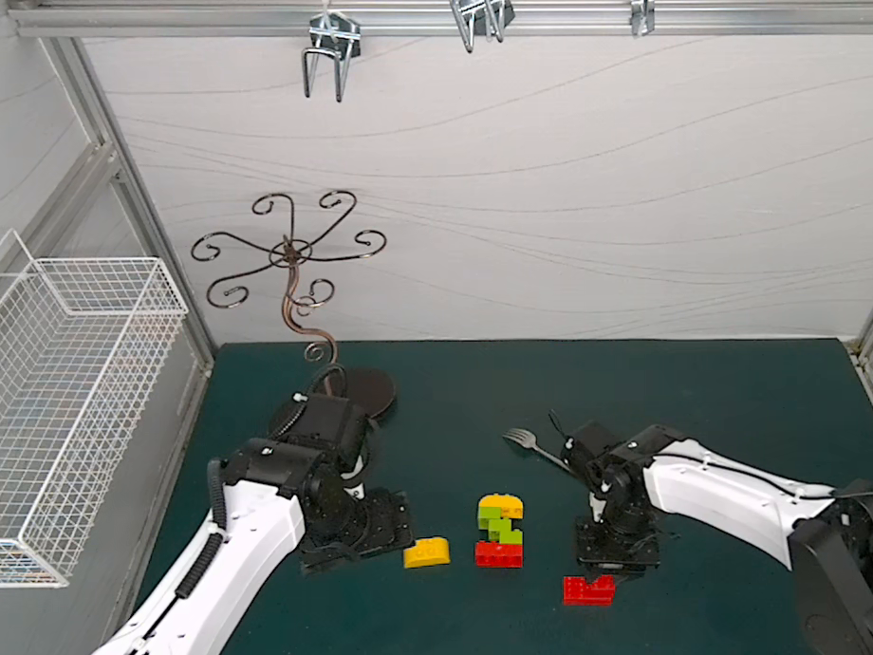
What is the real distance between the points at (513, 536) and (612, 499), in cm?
28.2
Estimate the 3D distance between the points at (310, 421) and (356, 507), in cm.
10.2
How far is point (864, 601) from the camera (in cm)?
52.0
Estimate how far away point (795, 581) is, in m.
0.536
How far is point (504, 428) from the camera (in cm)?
111.9
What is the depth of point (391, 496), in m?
0.758
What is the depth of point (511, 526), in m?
0.983
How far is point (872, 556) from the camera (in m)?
0.568
